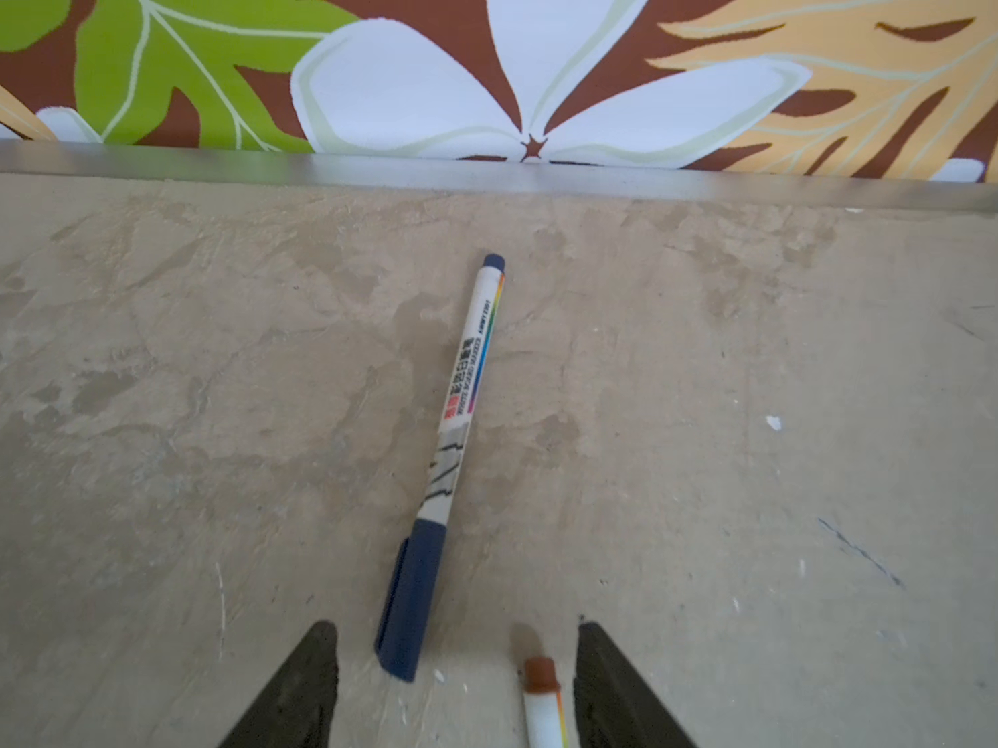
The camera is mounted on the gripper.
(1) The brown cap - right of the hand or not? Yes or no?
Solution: yes
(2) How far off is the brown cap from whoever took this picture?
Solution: about 13.0 centimetres
